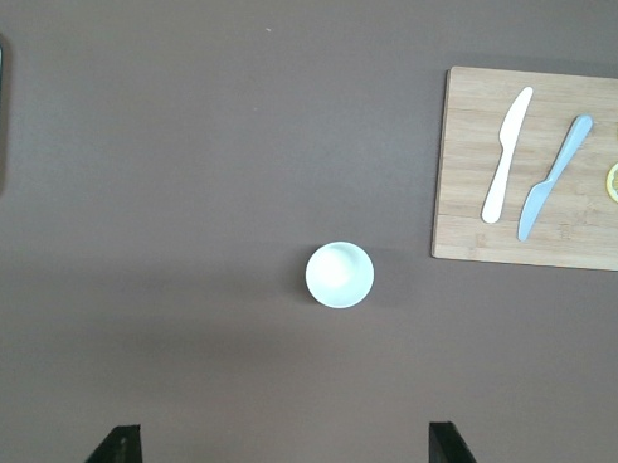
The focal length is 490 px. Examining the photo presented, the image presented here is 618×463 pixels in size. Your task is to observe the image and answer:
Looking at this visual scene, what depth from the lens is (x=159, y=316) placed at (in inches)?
25.14

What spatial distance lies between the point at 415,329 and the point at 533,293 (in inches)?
6.33

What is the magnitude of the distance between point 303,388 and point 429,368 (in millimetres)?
170

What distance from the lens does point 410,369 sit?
2.094ft

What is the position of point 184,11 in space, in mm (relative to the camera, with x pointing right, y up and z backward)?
(-155, 273, -618)

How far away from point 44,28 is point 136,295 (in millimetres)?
353

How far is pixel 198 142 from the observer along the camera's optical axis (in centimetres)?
62.6

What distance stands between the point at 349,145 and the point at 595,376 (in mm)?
453

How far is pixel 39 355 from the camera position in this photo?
64.3 centimetres

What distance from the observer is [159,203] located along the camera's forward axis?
631 millimetres

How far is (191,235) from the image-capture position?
63.3 cm

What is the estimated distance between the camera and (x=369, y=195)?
62.8 cm

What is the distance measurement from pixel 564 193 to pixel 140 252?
21.63 inches

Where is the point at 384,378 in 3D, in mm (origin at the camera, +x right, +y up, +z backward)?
(101, -196, -639)

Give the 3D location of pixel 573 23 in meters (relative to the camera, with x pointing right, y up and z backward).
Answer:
(0.332, 0.261, -0.613)

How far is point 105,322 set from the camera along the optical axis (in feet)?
2.100

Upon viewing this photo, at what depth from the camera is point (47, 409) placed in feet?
2.123

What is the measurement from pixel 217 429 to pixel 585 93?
64.5 centimetres
